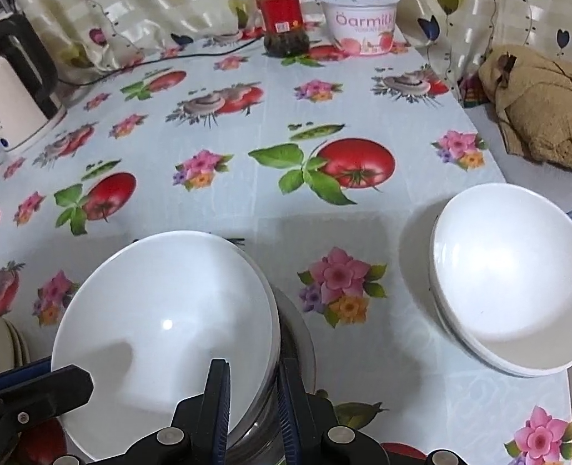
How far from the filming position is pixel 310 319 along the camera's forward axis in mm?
208

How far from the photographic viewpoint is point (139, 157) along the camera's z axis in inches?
13.75

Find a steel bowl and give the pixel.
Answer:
(295, 349)

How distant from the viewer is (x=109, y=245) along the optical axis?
0.901 feet

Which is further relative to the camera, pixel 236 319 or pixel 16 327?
pixel 16 327

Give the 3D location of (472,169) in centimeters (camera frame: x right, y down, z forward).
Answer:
(16.3, -6.0, 26.5)

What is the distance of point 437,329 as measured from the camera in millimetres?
191

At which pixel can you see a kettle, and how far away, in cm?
(13, 93), 39.6 cm

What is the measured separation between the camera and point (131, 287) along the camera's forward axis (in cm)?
16.3

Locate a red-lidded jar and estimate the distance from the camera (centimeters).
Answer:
[280,12], 39.1 centimeters

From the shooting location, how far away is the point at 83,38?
514mm

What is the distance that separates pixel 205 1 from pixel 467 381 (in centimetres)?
62.8

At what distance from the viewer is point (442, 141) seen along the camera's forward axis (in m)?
0.293

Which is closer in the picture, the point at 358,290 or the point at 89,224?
the point at 358,290

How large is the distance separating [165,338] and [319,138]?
0.228 metres

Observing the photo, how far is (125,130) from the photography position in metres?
0.397

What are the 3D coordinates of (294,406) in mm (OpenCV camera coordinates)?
(3, 49, 88)

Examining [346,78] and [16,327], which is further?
[346,78]

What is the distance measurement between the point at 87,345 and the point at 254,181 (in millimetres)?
191

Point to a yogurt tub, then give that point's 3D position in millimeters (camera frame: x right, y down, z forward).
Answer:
(360,23), at (103, -275, 380)

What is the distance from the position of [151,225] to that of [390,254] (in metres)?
0.196
